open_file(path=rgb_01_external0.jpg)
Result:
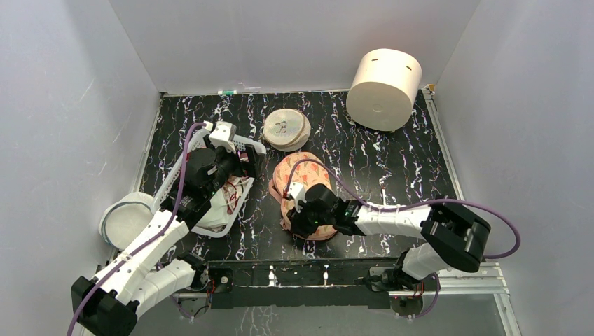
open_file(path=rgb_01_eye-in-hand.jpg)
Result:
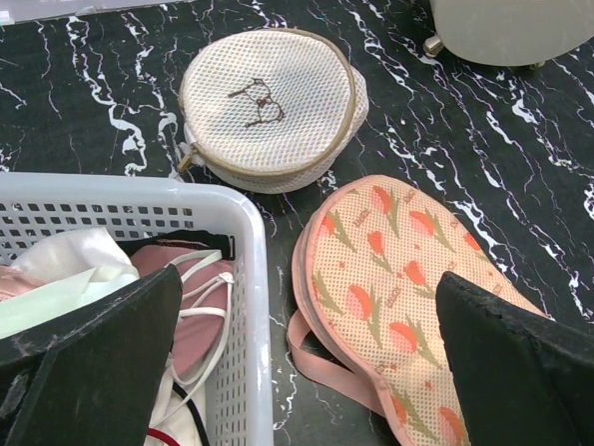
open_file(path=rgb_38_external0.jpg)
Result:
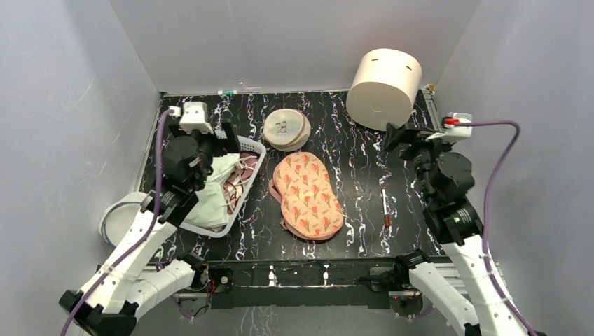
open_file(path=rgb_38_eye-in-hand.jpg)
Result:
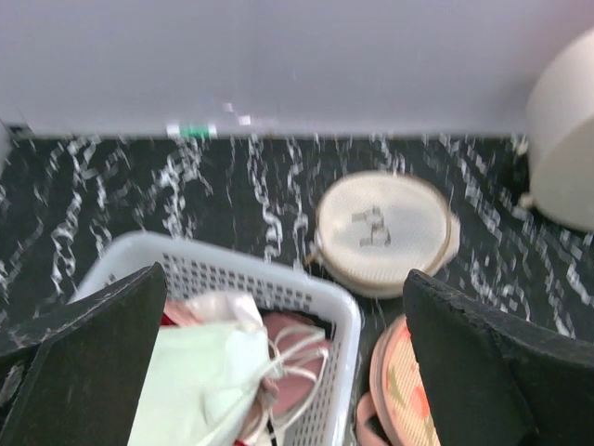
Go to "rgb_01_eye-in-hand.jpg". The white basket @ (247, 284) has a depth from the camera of 0.284 m.
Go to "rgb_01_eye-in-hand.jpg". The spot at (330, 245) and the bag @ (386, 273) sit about 0.055 m from each other.
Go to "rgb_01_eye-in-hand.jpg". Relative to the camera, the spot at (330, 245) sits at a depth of 0.365 m.
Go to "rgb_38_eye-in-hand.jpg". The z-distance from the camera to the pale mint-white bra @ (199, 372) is 0.338 m.
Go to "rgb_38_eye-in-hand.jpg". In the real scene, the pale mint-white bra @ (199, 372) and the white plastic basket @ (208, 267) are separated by 0.111 m, point to point.
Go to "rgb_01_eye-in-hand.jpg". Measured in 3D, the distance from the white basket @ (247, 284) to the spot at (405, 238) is 0.175 m.
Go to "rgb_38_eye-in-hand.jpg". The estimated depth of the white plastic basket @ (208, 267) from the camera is 0.413 m.
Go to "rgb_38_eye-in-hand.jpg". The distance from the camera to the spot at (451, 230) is 0.463 m.
